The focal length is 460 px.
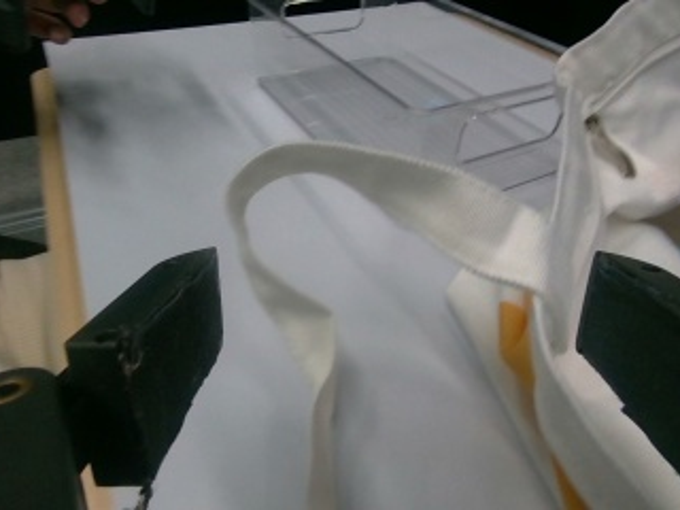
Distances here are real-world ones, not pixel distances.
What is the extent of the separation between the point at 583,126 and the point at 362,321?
0.438 feet

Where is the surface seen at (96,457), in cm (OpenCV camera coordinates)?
(-3.5, 2.9, 6.7)

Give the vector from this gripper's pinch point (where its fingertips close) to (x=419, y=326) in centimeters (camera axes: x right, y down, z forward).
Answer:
(2.8, 2.9, 12.0)

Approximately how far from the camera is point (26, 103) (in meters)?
1.23

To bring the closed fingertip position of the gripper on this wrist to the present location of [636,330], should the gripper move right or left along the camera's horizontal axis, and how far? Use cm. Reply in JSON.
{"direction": "right", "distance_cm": 3.8}

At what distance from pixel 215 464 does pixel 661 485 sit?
14.9 cm

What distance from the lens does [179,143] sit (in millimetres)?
363

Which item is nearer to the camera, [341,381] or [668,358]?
[668,358]

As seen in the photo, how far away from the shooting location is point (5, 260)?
33.9 cm

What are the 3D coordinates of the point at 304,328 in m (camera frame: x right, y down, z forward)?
(-0.013, 0.028, 0.178)

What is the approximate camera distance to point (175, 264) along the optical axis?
0.09 metres

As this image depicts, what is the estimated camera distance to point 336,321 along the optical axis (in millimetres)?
235

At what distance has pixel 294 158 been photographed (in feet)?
0.47

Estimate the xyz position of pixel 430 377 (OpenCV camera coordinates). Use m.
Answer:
(0.042, 0.056, 0.211)

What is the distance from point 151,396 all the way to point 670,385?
3.10 inches

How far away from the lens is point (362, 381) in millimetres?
209

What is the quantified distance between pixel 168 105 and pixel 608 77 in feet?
1.14

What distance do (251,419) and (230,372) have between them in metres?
0.03

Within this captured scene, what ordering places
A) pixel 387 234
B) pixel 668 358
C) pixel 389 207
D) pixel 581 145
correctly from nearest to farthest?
pixel 668 358 < pixel 389 207 < pixel 581 145 < pixel 387 234

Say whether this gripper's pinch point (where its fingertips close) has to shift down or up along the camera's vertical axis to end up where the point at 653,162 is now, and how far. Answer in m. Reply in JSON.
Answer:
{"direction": "up", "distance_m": 0.047}

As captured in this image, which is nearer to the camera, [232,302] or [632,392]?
[632,392]

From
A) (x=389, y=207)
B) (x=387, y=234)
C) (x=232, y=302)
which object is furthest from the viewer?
(x=387, y=234)

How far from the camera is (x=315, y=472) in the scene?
0.579 feet

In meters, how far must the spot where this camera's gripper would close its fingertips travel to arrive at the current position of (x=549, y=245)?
0.05

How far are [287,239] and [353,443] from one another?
133mm

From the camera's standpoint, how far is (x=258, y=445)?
0.613 feet

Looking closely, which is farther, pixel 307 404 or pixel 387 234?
pixel 387 234
